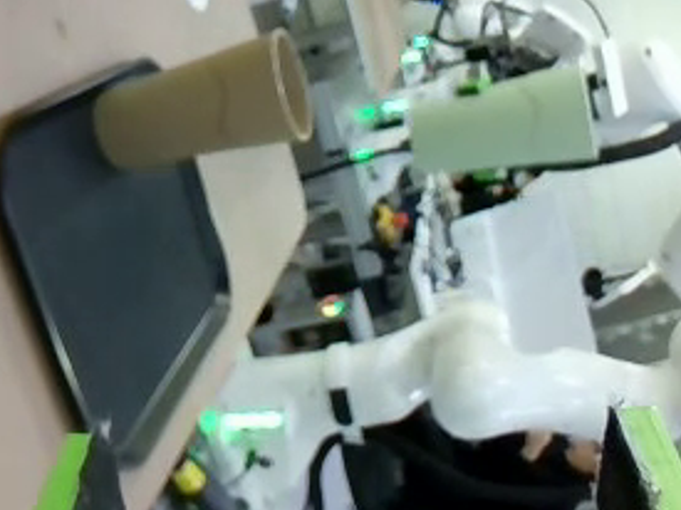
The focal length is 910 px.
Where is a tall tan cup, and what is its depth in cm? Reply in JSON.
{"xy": [236, 97], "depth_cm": 66.3}
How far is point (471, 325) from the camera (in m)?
1.113
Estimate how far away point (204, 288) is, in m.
0.847
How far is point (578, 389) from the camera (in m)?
1.061
